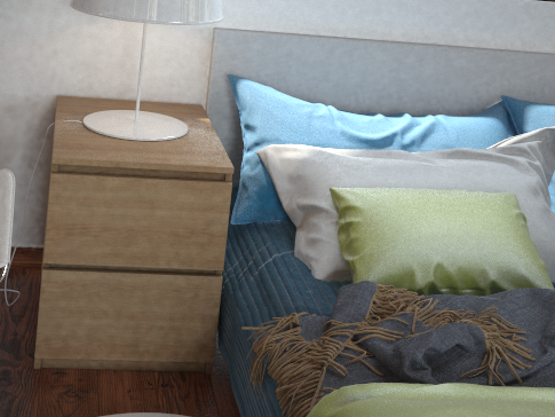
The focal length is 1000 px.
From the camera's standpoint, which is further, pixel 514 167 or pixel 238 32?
pixel 238 32

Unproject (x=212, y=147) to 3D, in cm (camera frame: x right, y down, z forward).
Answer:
(-16, -15, 256)

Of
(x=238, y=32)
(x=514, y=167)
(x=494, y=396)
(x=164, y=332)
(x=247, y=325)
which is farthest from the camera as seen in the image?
(x=238, y=32)

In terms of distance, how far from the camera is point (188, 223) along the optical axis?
2.44 m

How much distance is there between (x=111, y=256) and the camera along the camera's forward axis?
95.6 inches

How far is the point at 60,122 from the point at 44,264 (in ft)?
1.30

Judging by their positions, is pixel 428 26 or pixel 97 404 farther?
pixel 428 26

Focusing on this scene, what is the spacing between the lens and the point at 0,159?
2.94m

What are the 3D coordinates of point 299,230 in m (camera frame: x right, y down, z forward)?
(0.05, 0.05, 2.59)

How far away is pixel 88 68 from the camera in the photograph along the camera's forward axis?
9.51ft

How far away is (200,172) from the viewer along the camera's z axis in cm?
243

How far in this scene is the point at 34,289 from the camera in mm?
2900

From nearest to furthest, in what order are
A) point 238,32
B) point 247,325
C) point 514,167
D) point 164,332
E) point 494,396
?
point 494,396
point 247,325
point 164,332
point 514,167
point 238,32

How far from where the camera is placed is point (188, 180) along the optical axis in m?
2.41

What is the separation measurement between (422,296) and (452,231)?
21 cm

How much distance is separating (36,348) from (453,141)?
1242 millimetres

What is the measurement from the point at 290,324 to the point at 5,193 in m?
0.70

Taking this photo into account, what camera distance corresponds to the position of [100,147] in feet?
8.02

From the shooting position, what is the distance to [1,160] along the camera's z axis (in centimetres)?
294

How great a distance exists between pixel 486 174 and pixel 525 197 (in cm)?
11

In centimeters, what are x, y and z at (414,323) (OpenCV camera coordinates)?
(27, 21, 210)

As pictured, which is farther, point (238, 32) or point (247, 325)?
point (238, 32)

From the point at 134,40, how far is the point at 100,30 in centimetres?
11
